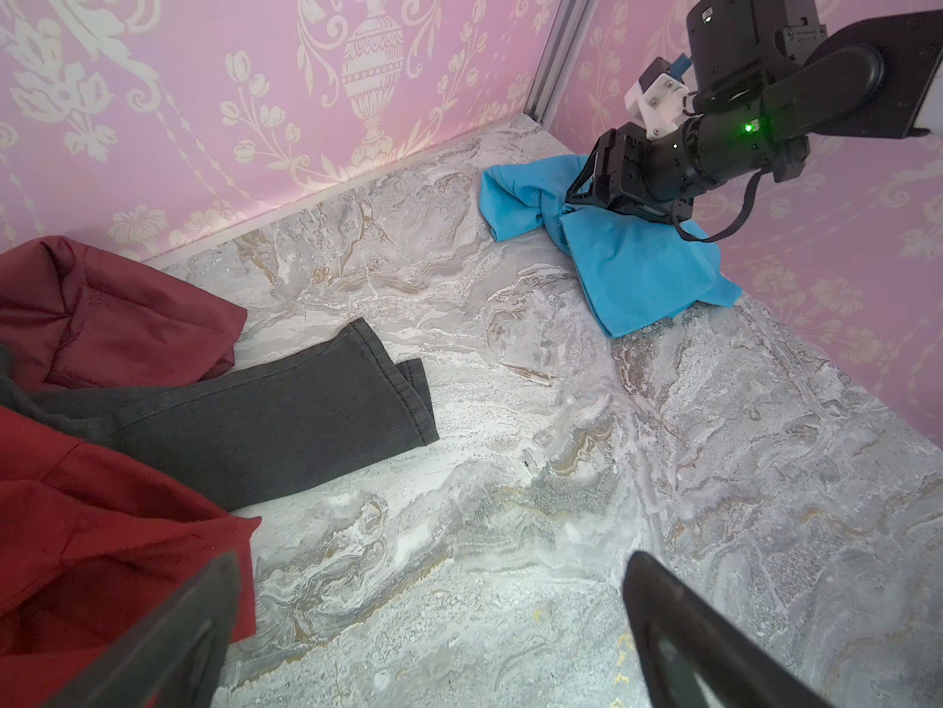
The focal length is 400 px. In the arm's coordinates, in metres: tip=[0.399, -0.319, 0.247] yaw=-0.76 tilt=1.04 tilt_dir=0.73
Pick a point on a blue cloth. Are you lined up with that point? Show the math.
Blue cloth: at (645, 271)
Going straight down, the gripper lands at: (380, 604)
Error right in the image ≈ 0.265 m
Error up in the image ≈ 0.288 m
Image right, in the arm's axes = (cos(yaw), sin(yaw)) = (cos(-0.76), sin(-0.76)) = (0.725, -0.689)
Image up, in the arm's axes = (-sin(yaw), cos(yaw)) = (0.689, 0.725)
Move = error right × image right + error up × image up = 0.265 × (0.725, -0.689) + 0.288 × (0.689, 0.725) = (0.391, 0.026) m
New position = tip + move = (0.399, -0.319) + (0.391, 0.026) = (0.790, -0.293) m
Distance to move = √(0.391² + 0.026²) = 0.392 m
Lined up (within 0.02 m)? 0.392 ≥ 0.02, so no
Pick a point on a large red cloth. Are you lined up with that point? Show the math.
Large red cloth: at (32, 539)
Going straight down, the gripper lands at: (380, 604)
Error right in the image ≈ -0.180 m
Error up in the image ≈ 0.024 m
Image right, in the arm's axes = (cos(yaw), sin(yaw)) = (cos(-0.76), sin(-0.76)) = (0.725, -0.689)
Image up, in the arm's axes = (-sin(yaw), cos(yaw)) = (0.689, 0.725)
Move = error right × image right + error up × image up = -0.180 × (0.725, -0.689) + 0.024 × (0.689, 0.725) = (-0.114, 0.141) m
New position = tip + move = (0.399, -0.319) + (-0.114, 0.141) = (0.285, -0.178) m
Distance to move = √((-0.114)² + 0.141²) = 0.181 m
Lined up (within 0.02 m)? 0.181 ≥ 0.02, so no
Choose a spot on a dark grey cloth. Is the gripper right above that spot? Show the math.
Dark grey cloth: at (256, 433)
Going straight down, the gripper lands at: (380, 604)
Error right in the image ≈ -0.106 m
Error up in the image ≈ 0.109 m
Image right, in the arm's axes = (cos(yaw), sin(yaw)) = (cos(-0.76), sin(-0.76)) = (0.725, -0.689)
Image up, in the arm's axes = (-sin(yaw), cos(yaw)) = (0.689, 0.725)
Move = error right × image right + error up × image up = -0.106 × (0.725, -0.689) + 0.109 × (0.689, 0.725) = (-0.002, 0.152) m
New position = tip + move = (0.399, -0.319) + (-0.002, 0.152) = (0.397, -0.167) m
Distance to move = √((-0.002)² + 0.152²) = 0.152 m
Lined up (within 0.02 m)? 0.152 ≥ 0.02, so no
